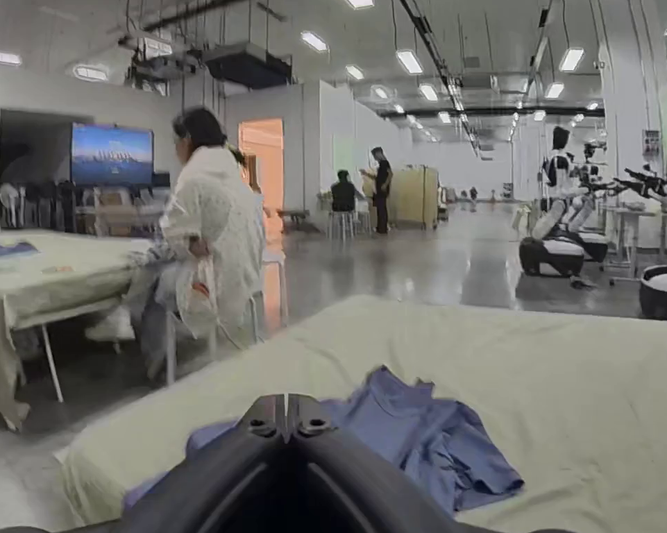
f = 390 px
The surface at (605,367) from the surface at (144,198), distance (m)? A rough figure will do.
5.7 m.

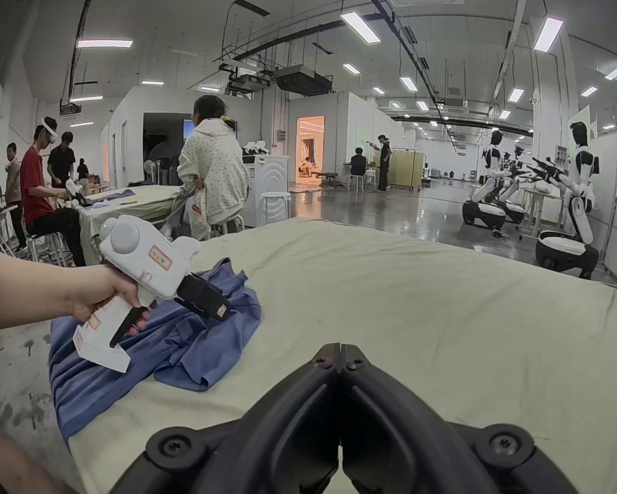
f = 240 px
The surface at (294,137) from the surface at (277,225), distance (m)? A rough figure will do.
7.5 m.

